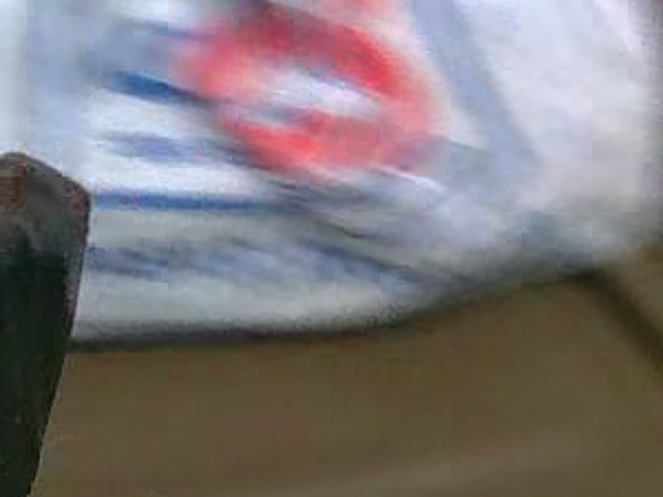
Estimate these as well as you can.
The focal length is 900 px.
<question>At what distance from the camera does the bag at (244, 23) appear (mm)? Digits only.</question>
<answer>271</answer>
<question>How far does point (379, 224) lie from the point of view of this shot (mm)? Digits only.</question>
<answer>288</answer>
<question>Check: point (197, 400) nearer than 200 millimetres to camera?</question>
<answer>nope</answer>
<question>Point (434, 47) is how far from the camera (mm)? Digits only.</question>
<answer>283</answer>
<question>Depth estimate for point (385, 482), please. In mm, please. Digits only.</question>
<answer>254</answer>
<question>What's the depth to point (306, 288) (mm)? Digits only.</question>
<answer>304</answer>
